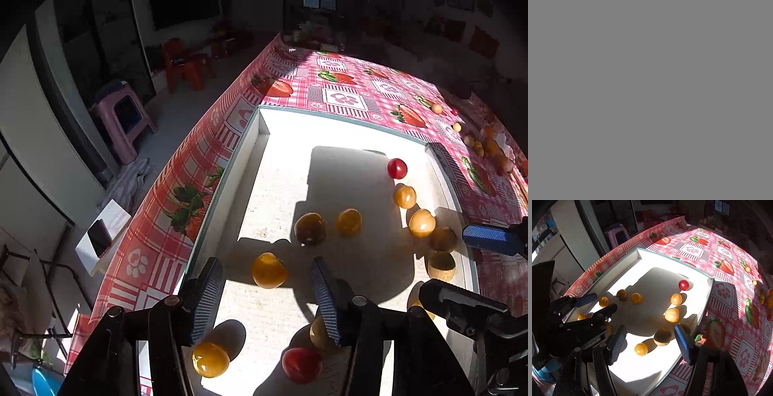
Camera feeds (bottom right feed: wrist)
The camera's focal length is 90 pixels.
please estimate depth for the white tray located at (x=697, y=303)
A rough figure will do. 16 cm
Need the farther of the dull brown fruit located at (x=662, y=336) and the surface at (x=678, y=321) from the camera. the surface at (x=678, y=321)
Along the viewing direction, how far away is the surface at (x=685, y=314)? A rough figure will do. 16 cm
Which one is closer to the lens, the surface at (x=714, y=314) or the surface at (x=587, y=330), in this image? the surface at (x=587, y=330)
